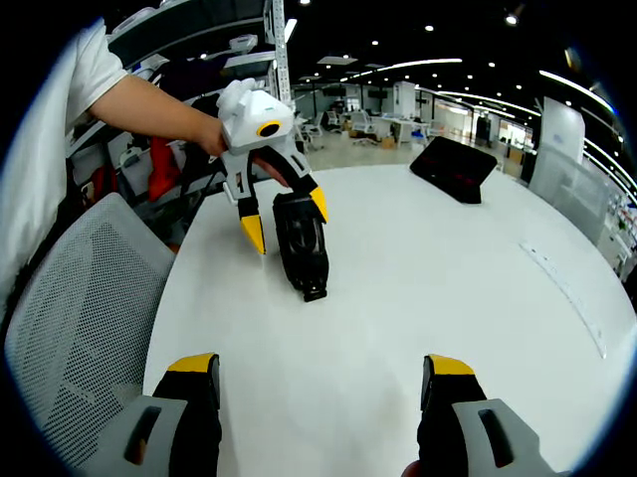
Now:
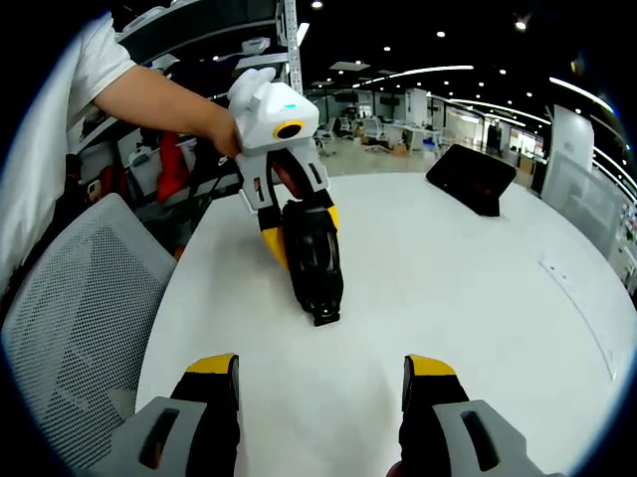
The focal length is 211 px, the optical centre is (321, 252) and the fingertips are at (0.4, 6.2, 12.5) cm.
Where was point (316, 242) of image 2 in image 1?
[303, 226]
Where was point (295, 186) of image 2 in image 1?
[283, 178]
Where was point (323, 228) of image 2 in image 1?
[310, 214]
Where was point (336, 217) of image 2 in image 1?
[323, 205]
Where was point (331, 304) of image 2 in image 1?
[318, 281]
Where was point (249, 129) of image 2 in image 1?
[235, 131]
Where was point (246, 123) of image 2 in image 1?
[232, 126]
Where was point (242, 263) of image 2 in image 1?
[237, 254]
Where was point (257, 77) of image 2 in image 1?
[241, 86]
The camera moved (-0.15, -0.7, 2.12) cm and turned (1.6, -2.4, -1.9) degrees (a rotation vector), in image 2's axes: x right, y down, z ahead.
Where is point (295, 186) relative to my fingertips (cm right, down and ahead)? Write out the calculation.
Match in image 1: (283, 178)
Lens distortion: small
Without the rotation = (283, 178) rotated by (-1.6, 2.4, 1.9) degrees = (295, 184)
Parallax in y = 184 - 186 = -2 px, too small to triangulate
Depth by eye ≈ 23.9 cm
Right of the camera ≈ -3.1 cm
Down from the camera ≈ -7.9 cm
From the fingertips = (right, down, depth) - fingertips = (-3.1, -7.9, 23.9) - (0.4, 6.2, 12.5) = (-3.5, -14.1, 11.4) cm
Would closing now pinch that exact spot? no
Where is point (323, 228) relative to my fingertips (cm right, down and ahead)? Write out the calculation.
Match in image 1: (310, 214)
Lens distortion: small
Without the rotation = (310, 214) rotated by (-1.6, 2.4, 1.9) degrees = (320, 220)
Parallax in y = 220 - 228 = -8 px, too small to triangulate
Depth by eye ≈ 17.6 cm
Right of the camera = (x - centre x) * depth / focal length = (323 - 321) * 17.6 / 211 = 0.2 cm
Down from the camera = (y - centre y) * depth / focal length = (228 - 252) * 17.6 / 211 = -2.0 cm
From the fingertips = (right, down, depth) - fingertips = (0.2, -2.0, 17.6) - (0.4, 6.2, 12.5) = (-0.2, -8.2, 5.1) cm
Would closing now pinch that exact spot? no
